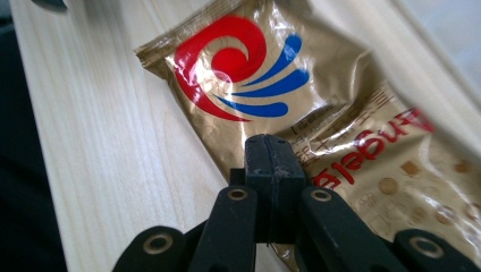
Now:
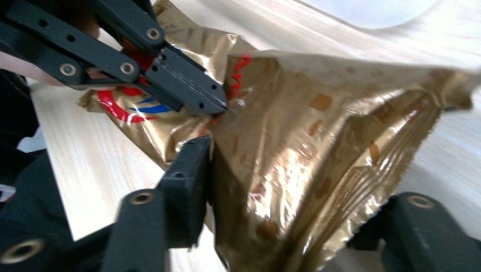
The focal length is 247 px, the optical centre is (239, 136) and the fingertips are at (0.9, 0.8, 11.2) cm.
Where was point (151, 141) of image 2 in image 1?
[237, 148]
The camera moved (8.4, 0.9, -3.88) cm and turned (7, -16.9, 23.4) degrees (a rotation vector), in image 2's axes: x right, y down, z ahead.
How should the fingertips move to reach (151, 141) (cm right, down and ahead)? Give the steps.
Match in image 1: (237, 148)
Lens distortion: small
With the camera's turn undone = (237, 148) rotated by (-7, 16.9, -23.4) degrees = (322, 164)
Parallax in x = 322 - 151 = 171 px
Pixels from centre = 322 - 239 = 83 px
Depth = (focal length · move right - pixels from centre · move ahead) / parallax = (247 · 8.4 - 83 · (-3.88)) / 171 = (2074.8 - (-322.04)) / 171 = 2396.84 / 171 = 14.0 cm
Right of the camera = (x - centre x) · depth / focal length = (151 - 239) · 14.0 / 247 = -5.0 cm
Down from the camera = (y - centre y) · depth / focal length = (141 - 136) · 14.0 / 247 = 0.3 cm
Offset = (right, down, depth) - fingertips = (-5.0, 0.3, 14.0) - (0.9, 0.8, 11.2) = (-5.9, -0.5, 2.8) cm
Between the fingers? no
